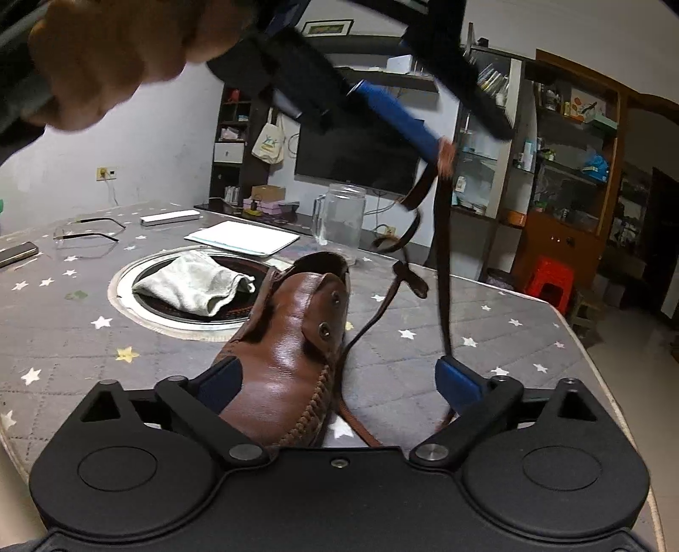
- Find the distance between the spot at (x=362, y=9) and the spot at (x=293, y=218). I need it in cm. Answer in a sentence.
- The distance separating the spot at (x=362, y=9) and the spot at (x=293, y=218) is roughly 188 centimeters.
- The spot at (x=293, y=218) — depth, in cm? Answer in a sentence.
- From the viewpoint of this photo, the spot at (x=293, y=218) is 260 centimeters away.
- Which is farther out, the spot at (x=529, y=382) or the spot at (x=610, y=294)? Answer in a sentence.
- Checking the spot at (x=529, y=382) against the spot at (x=610, y=294), the farther from the camera turns out to be the spot at (x=610, y=294).
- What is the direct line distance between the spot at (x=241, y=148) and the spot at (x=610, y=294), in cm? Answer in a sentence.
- Going straight from the spot at (x=241, y=148) to the spot at (x=610, y=294) covers 424 centimeters.
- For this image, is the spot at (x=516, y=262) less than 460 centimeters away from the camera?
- Yes.
